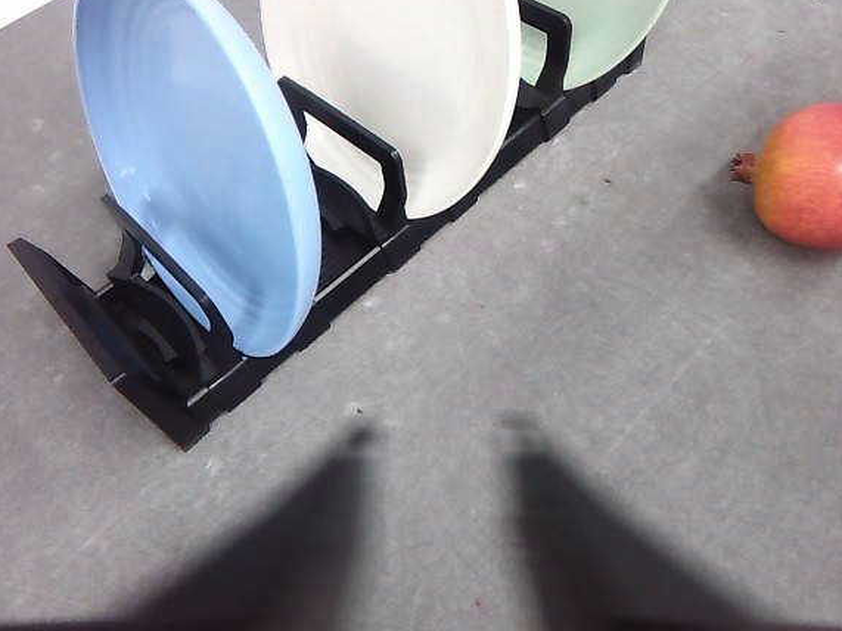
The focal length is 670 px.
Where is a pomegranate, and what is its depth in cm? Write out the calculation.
Location: (820, 177)
Opposite edges: (812, 106), (812, 246)
Size in the image = 246 - 106 = 140 px
True size ≈ 7.6 cm
Depth = focal length · true size / size in the image = 670 · 7.6 / 140 = 36.4 cm
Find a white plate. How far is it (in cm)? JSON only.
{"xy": [394, 18], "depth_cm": 39.1}
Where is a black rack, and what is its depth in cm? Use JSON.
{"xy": [180, 372], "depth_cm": 36.8}
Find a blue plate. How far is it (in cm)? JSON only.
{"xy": [193, 130], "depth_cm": 35.8}
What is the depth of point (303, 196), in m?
0.27
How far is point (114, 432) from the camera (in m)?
0.37
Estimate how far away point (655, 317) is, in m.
0.37
